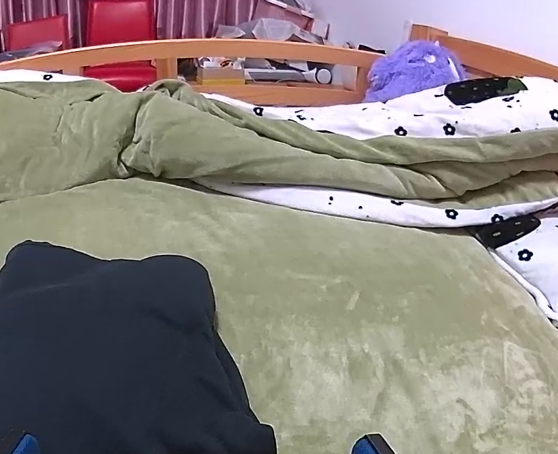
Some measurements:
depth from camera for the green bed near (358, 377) About 407 mm.
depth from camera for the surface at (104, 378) About 299 mm.
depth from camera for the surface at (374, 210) About 745 mm.
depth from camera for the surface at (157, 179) About 815 mm.
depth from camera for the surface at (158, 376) About 318 mm.
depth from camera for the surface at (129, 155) About 804 mm.
